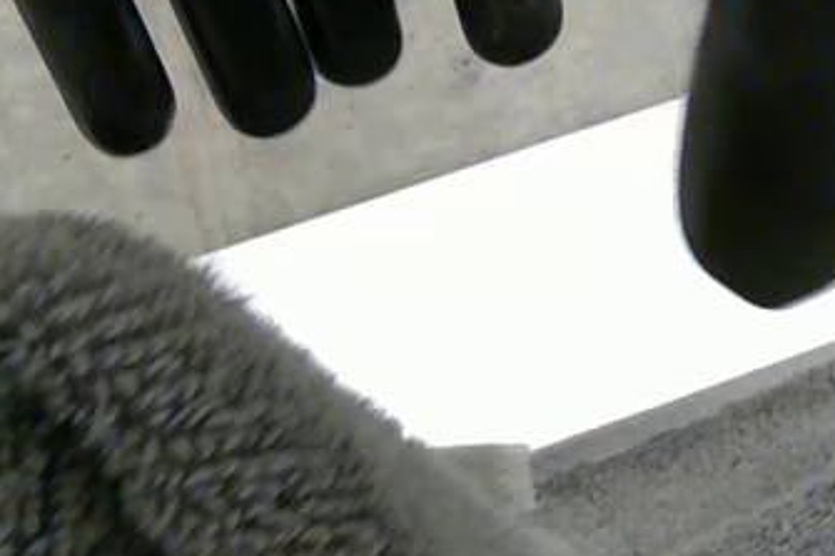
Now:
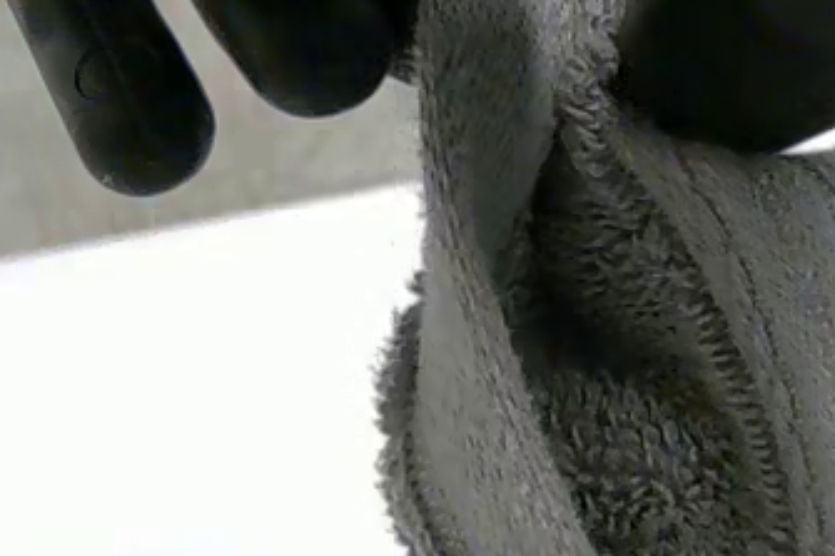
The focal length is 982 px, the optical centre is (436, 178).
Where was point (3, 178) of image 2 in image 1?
out of view
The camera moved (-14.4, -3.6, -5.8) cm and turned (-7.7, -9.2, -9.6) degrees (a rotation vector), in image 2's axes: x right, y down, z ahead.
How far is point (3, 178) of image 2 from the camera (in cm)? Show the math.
Same point in image 1: out of view, so can't triangulate
Depth ≈ 61.7 cm
